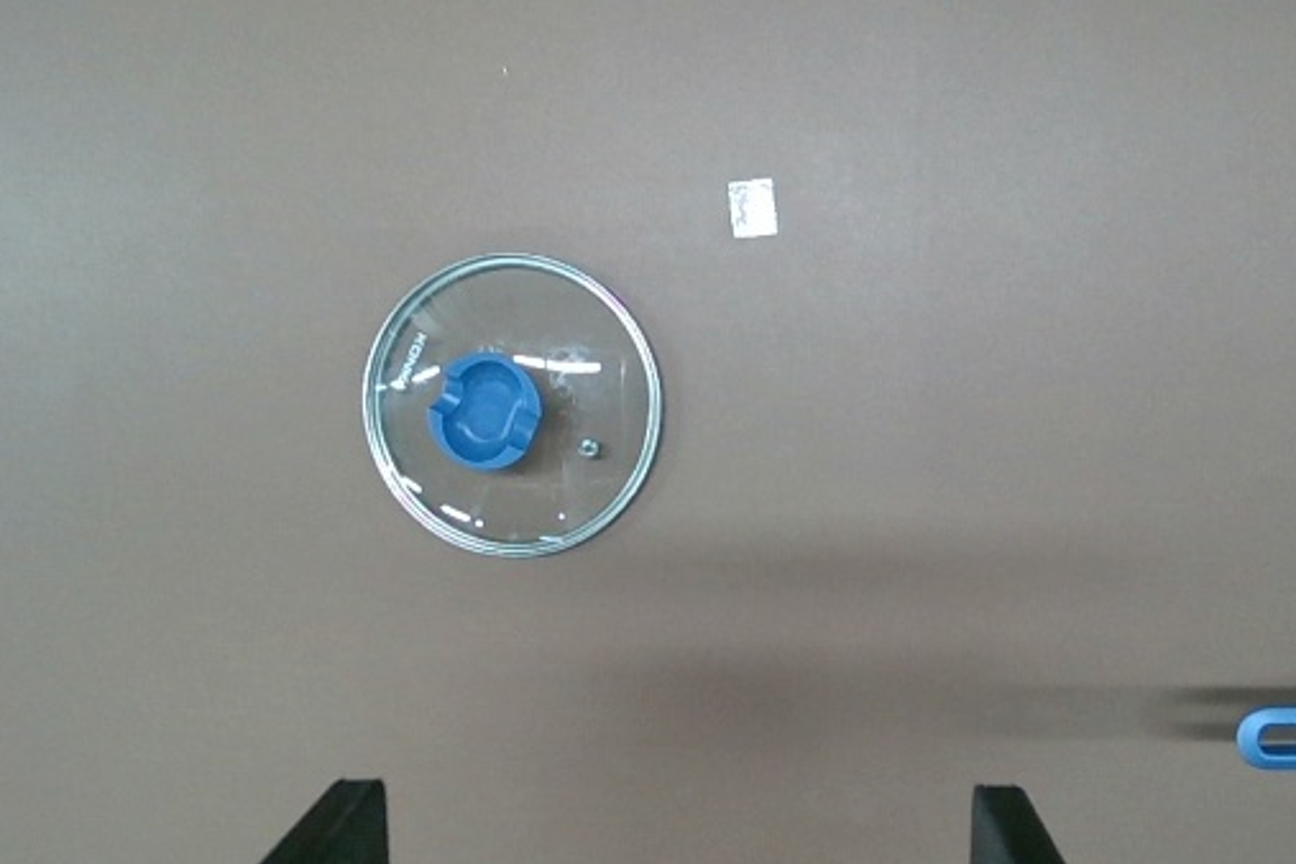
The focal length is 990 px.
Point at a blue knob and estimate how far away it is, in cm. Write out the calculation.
Pixel: (486, 417)
Edges: (460, 462), (511, 361)
Size in the image = sqrt((511 - 460)^2 + (462 - 361)^2) = 113 px
True size ≈ 5.9 cm
Depth = focal length * true size / size in the image = 990 * 5.9 / 113 = 51.7 cm
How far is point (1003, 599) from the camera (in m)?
0.551
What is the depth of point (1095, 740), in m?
0.553
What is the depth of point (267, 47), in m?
0.560
